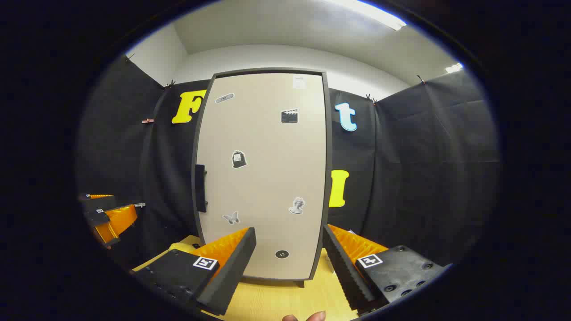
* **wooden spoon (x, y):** Not found.
* **handle position in the image:** column 200, row 187
* **measured distance the surface at column 224, row 166 to the surface at column 291, row 184 (meters):** 0.17
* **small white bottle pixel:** Not in the image.
